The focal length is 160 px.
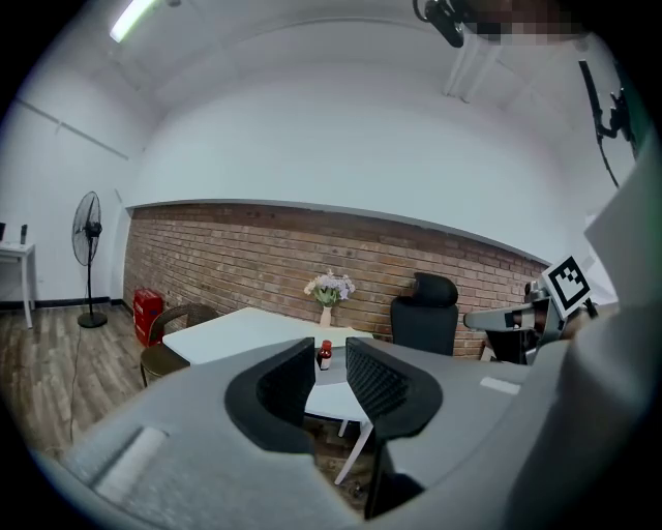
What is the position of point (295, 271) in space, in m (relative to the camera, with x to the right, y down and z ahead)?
(-0.216, 0.058, 0.956)

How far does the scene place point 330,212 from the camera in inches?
37.84

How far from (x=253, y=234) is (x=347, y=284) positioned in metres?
0.71

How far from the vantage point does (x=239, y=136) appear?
0.93 m

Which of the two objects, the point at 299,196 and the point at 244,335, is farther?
the point at 299,196

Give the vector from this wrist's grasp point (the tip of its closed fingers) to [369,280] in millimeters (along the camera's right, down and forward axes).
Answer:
(230, 52, 798)

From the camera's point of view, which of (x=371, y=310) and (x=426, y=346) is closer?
(x=426, y=346)

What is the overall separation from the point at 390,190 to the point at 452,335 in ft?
3.06

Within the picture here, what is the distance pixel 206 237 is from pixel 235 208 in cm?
34.6

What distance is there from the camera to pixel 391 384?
0.211 ft

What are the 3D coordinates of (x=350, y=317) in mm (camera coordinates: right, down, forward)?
(122, 331, 903)

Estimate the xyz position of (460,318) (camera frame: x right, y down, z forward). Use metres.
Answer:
(0.873, 0.374, 0.827)

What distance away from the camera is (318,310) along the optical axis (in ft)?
3.04

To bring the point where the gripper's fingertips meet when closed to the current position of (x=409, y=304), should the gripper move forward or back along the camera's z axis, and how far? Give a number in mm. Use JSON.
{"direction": "forward", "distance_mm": 617}

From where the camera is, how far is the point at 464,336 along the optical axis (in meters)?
0.81

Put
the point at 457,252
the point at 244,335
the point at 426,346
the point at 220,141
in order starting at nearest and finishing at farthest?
the point at 244,335, the point at 426,346, the point at 457,252, the point at 220,141

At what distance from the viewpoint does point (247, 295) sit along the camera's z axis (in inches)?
38.49

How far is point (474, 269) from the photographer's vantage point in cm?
84.0

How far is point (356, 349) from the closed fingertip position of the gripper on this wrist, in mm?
18

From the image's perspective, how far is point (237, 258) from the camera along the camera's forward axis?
1007 mm

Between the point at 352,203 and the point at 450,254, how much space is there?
28.27 inches

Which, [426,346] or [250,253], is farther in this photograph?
[250,253]

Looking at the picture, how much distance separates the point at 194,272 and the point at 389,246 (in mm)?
1484

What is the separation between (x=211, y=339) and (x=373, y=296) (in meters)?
0.84

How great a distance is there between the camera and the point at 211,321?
0.62 meters

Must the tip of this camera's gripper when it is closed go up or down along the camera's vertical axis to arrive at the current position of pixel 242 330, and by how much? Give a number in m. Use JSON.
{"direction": "down", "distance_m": 0.263}

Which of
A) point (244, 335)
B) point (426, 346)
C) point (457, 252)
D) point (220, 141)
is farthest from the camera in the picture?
point (220, 141)
